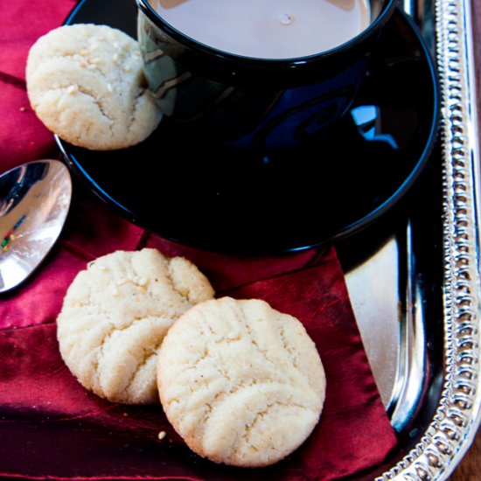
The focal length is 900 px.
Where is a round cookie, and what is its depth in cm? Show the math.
Position in the image: (240, 381)
Opposite edges: (182, 315), (297, 446)
Apparent size = sqrt((297 - 182)^2 + (446 - 315)^2) = 174 px
Physical size: about 5.7 cm
Distance from the camera = focal length * physical size / apparent size = 900 * 5.7 / 174 = 29.5 cm
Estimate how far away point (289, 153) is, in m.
0.335
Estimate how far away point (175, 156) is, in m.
0.335
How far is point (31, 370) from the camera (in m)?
0.321
